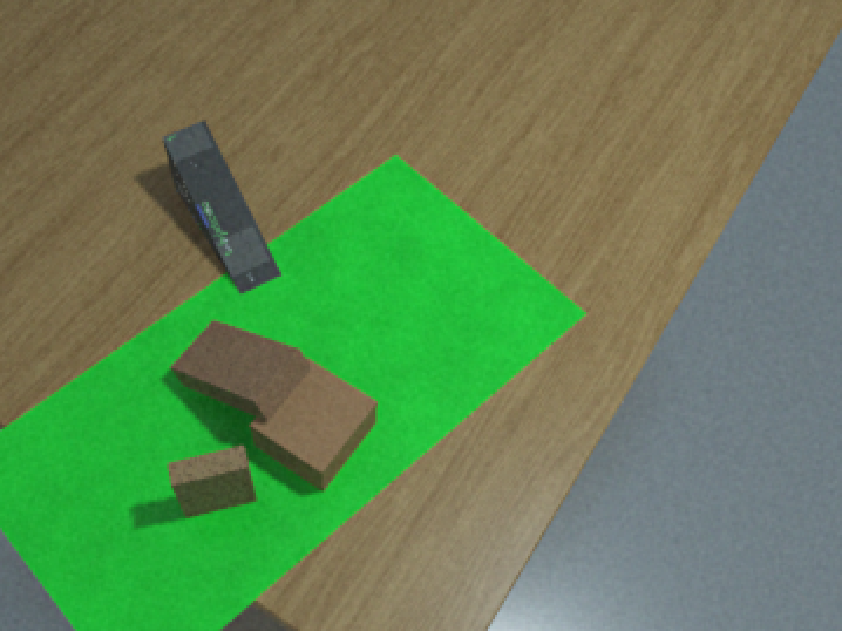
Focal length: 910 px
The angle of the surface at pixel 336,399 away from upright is 90 deg.
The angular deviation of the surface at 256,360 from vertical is 64 deg.
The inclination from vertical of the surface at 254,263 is 64 deg.
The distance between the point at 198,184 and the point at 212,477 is 0.34 m.
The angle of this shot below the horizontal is 58 deg.
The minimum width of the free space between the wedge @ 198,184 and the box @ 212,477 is 0.21 m.
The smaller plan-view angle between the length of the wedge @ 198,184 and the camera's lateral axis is 58 deg.
